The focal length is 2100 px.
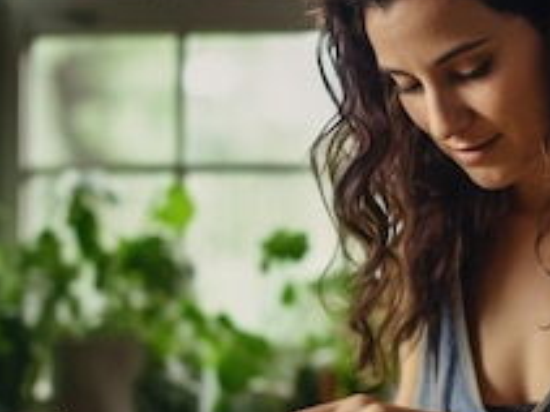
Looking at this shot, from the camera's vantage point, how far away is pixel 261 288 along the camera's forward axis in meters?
4.37

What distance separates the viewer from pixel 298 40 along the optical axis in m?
4.43

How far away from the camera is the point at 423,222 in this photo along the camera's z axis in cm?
219

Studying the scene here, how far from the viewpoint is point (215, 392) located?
13.8ft

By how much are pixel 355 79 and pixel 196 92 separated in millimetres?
2309

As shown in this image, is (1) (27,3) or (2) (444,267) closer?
(2) (444,267)

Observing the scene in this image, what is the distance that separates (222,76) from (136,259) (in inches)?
21.4

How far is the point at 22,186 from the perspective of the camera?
4496mm

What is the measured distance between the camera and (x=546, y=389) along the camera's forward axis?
211cm

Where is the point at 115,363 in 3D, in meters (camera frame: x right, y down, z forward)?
(-0.30, 0.30, 4.05)

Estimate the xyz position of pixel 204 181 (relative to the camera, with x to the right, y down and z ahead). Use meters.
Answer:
(-0.15, -0.05, 4.46)

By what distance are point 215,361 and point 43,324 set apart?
338 mm

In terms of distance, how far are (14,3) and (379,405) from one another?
10.0 feet

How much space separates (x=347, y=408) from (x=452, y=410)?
56 centimetres

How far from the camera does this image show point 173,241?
13.9ft

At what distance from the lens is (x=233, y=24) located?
14.5 feet

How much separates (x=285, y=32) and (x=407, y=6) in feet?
8.09

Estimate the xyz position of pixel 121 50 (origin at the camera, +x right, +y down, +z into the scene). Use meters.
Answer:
(-0.32, -0.33, 4.49)

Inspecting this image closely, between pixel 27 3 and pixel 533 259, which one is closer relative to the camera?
pixel 533 259

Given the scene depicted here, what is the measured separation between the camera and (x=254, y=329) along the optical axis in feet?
14.3

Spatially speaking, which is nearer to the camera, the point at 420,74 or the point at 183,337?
the point at 420,74
